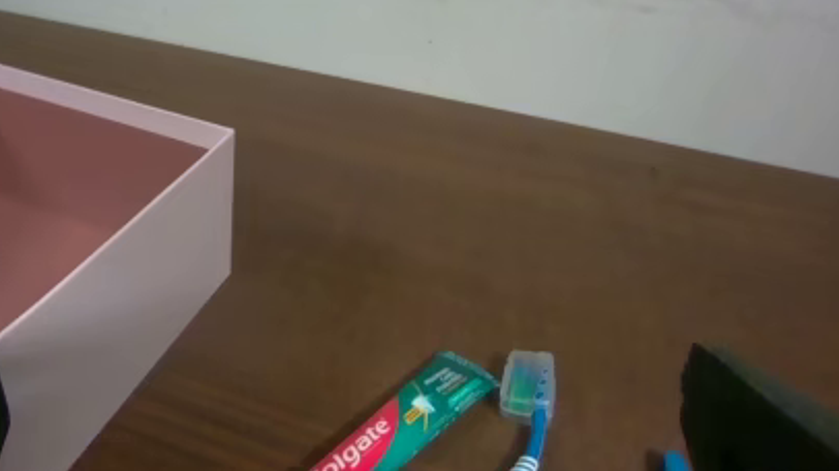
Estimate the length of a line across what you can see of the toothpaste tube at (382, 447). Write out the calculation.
True span ~ 2.3 cm
Edges: (361, 423), (399, 467)
Span in pixels = sqrt((399 - 361)**2 + (467 - 423)**2) = 58 px
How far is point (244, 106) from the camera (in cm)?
57.5
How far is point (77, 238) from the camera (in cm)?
39.7
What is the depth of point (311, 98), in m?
0.607
